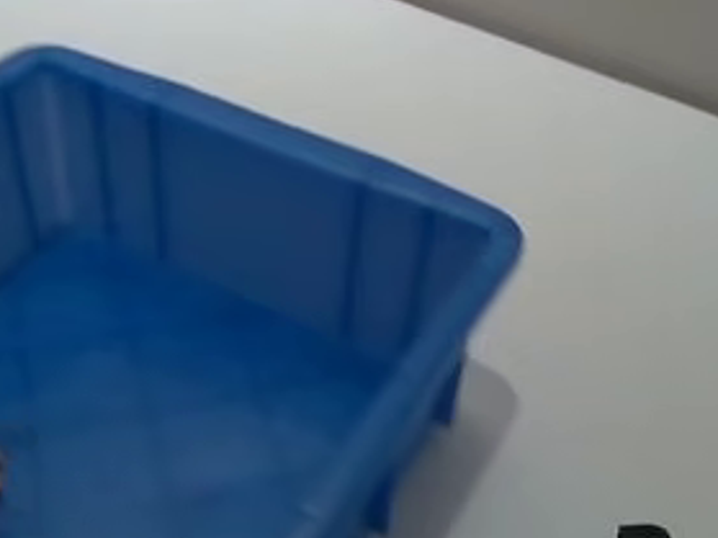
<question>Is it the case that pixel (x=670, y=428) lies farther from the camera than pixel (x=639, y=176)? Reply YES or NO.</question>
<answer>NO</answer>
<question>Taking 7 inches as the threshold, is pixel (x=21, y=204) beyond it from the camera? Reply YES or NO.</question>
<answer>YES</answer>
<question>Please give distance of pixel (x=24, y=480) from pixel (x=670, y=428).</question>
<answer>roughly 8 inches</answer>
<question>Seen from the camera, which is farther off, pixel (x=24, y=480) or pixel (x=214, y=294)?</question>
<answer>pixel (x=214, y=294)</answer>
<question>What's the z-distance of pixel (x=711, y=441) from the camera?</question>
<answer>roughly 13 inches</answer>
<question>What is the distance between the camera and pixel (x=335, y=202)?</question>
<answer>roughly 12 inches</answer>
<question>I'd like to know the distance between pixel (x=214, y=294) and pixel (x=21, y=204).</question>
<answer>roughly 3 inches</answer>
